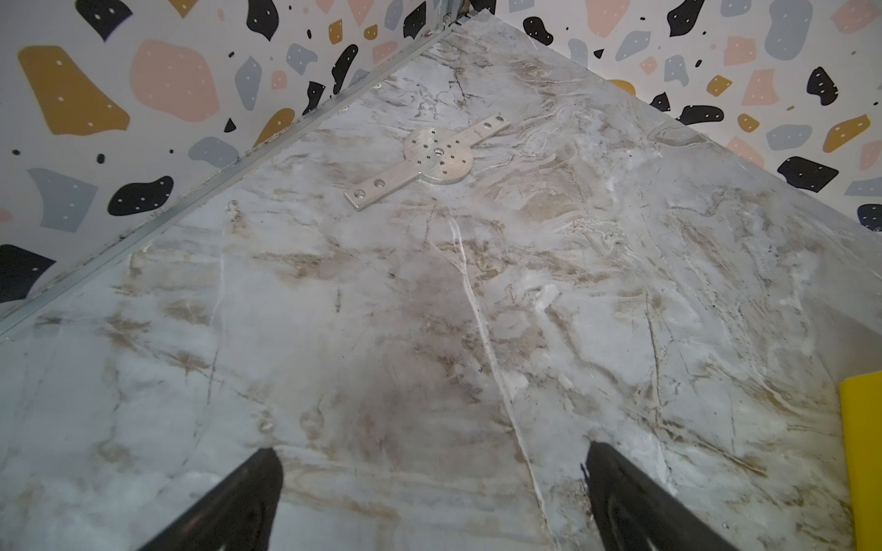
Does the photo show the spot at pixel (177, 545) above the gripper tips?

No.

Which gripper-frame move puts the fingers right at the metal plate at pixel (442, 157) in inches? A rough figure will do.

The fingertips will meet the metal plate at pixel (442, 157) after a gripper-frame move of 0 inches to the right, 2 inches up and 10 inches forward.

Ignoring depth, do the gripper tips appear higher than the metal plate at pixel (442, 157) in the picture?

No.

